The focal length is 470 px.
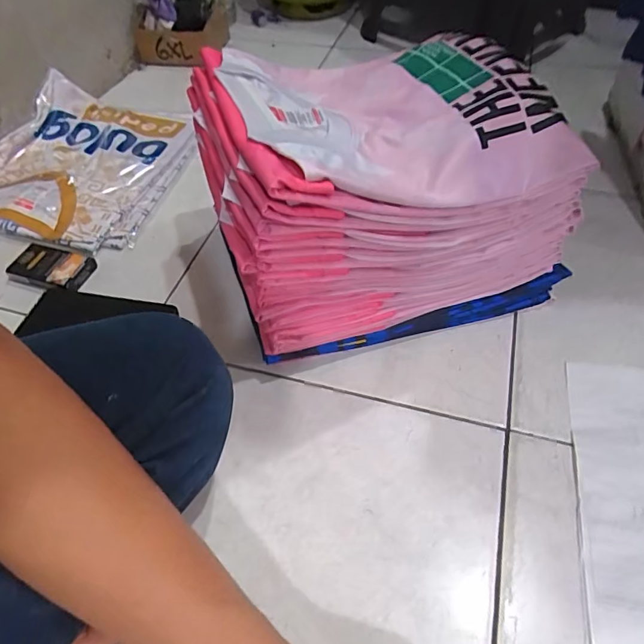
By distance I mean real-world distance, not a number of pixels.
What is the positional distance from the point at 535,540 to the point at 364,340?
0.227 m

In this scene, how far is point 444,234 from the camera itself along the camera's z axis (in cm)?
39.6

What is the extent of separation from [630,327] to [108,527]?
0.509 meters

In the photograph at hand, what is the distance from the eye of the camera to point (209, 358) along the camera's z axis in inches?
13.23

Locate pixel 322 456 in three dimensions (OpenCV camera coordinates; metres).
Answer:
(0.000, 0.125, 0.433)

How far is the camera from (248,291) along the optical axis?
0.431m

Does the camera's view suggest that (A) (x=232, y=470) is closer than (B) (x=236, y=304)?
Yes

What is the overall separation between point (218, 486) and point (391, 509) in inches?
6.03

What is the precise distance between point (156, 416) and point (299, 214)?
0.548 ft

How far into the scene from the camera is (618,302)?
20.07 inches

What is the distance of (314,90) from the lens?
475 mm

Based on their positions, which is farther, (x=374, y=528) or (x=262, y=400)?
(x=262, y=400)

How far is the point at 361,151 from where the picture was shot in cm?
41.0

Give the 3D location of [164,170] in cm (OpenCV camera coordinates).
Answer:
(-23.7, -22.8, 70.3)

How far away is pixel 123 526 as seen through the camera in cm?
23.9

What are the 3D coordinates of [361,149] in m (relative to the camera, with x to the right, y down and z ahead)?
(0.035, -0.151, 0.411)

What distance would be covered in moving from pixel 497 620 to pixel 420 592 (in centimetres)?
5.8

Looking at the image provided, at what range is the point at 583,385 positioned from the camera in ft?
1.490

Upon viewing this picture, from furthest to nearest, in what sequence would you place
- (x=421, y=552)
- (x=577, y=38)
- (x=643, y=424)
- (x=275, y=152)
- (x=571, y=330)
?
1. (x=577, y=38)
2. (x=571, y=330)
3. (x=643, y=424)
4. (x=421, y=552)
5. (x=275, y=152)

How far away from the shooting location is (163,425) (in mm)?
303

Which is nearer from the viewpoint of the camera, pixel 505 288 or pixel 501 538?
pixel 501 538

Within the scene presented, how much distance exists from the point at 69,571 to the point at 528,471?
0.355 m

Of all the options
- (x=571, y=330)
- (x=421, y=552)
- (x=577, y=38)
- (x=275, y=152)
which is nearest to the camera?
(x=275, y=152)
